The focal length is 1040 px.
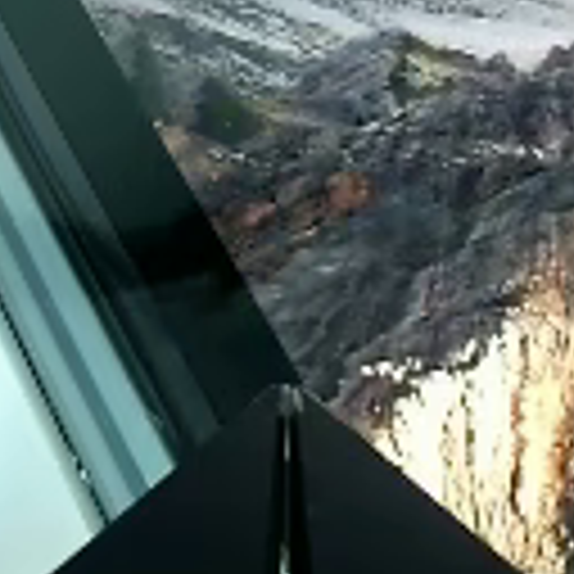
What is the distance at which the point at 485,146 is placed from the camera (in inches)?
17.58

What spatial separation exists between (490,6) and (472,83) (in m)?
0.039

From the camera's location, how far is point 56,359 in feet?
1.591

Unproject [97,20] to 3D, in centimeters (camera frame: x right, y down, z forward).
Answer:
(-9.7, -13.6, 53.0)

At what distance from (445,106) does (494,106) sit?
2.2cm

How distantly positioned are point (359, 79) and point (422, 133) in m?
0.042

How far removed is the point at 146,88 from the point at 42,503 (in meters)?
0.205

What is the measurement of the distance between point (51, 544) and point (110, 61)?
238 mm

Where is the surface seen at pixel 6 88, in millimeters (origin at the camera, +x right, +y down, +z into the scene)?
(-146, -103, 539)

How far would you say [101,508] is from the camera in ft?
1.504

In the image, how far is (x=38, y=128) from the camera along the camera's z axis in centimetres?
52.6

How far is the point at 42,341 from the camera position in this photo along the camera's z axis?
0.490 m

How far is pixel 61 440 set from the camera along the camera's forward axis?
1.556 ft

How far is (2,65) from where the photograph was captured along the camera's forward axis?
54.4cm

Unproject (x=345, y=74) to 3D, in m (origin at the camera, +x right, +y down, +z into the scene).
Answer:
(0.027, -0.098, 0.478)

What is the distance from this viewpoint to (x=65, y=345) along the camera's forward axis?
48.5cm

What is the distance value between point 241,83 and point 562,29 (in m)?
0.148

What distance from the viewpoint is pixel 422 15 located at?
0.477m
